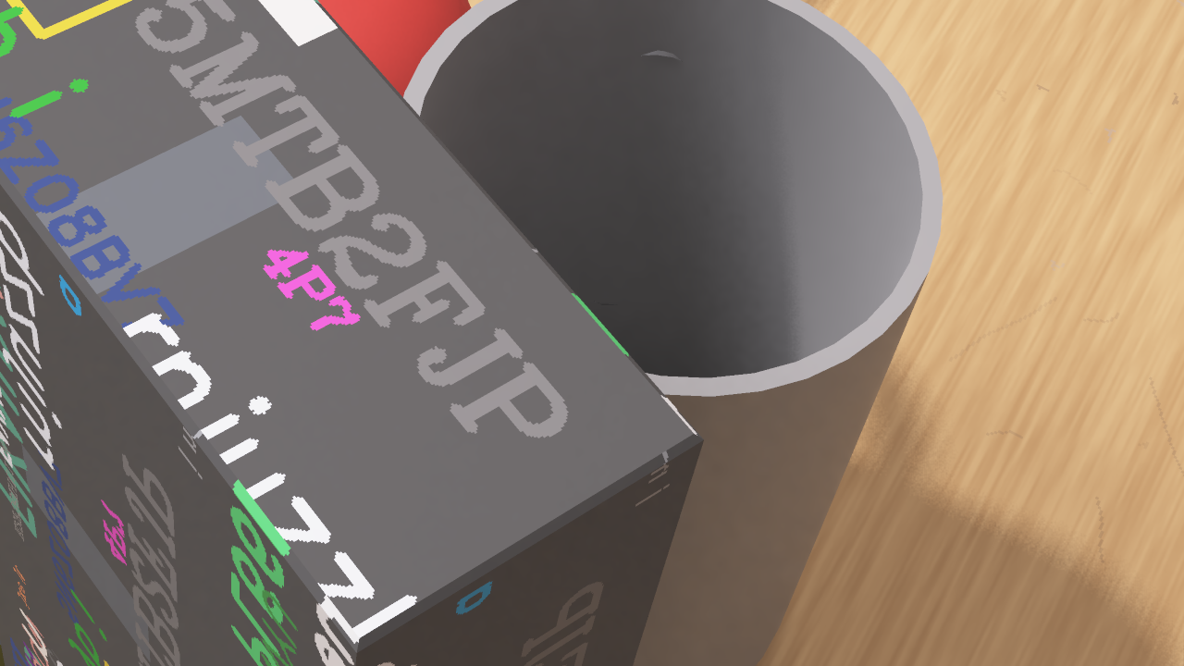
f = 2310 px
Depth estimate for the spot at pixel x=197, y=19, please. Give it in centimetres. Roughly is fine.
25 cm
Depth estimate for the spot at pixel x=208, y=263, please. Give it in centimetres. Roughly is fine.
23 cm
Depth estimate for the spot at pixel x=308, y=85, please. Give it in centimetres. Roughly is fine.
24 cm
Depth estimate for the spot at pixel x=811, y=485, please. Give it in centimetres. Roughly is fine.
35 cm
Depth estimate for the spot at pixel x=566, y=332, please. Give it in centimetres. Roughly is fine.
23 cm
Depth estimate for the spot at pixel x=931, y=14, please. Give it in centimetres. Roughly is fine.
51 cm
